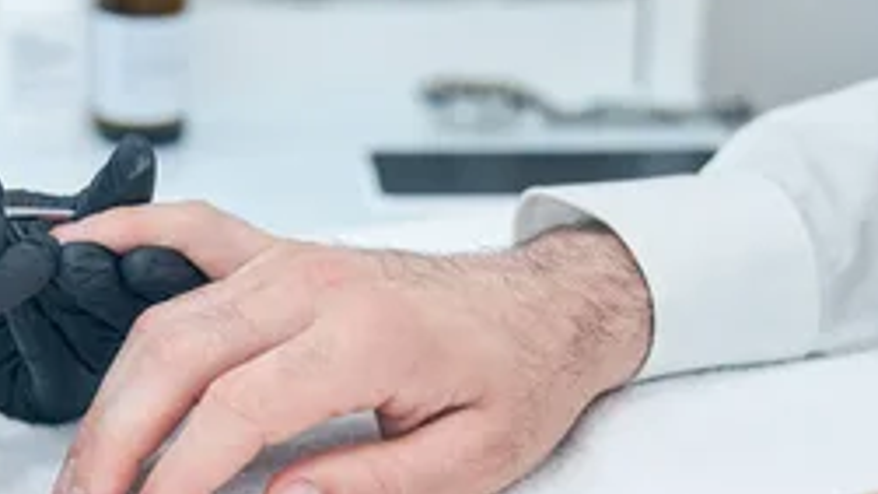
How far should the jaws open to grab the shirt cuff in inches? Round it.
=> 3
